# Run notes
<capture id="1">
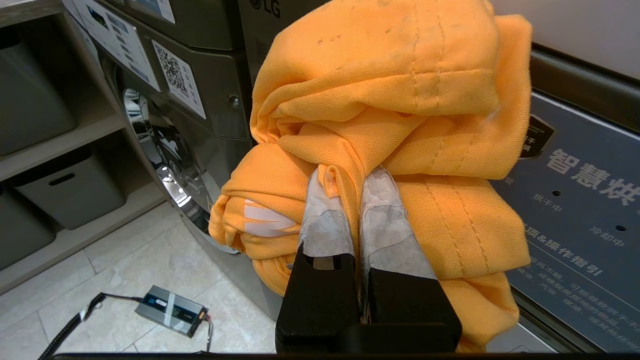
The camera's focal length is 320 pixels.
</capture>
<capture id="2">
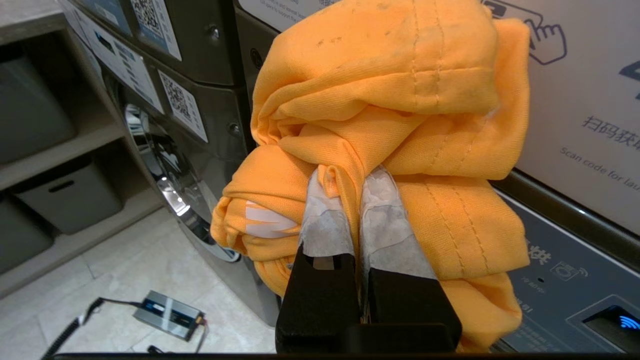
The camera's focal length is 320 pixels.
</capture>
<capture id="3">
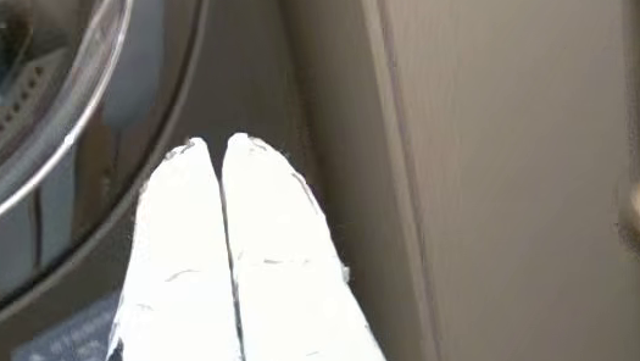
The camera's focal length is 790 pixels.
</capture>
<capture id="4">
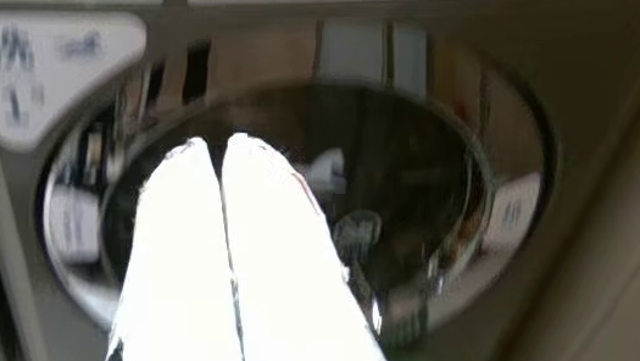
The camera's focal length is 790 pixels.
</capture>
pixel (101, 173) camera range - 75.6 cm
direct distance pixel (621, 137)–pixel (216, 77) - 42.9 cm
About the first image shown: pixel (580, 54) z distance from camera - 10.4 cm
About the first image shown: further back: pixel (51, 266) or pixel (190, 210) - pixel (51, 266)
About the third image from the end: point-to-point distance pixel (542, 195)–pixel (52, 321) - 153.7 cm
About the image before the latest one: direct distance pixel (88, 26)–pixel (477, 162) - 38.4 cm
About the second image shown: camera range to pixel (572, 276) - 14.7 cm
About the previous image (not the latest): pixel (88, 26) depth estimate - 51.2 cm
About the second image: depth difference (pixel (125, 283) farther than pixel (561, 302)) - 108.5 cm
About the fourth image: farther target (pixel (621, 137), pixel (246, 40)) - pixel (621, 137)
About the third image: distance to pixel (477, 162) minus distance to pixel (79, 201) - 22.6 cm
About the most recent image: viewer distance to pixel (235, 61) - 67.7 cm
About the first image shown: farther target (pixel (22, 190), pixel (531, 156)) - pixel (22, 190)
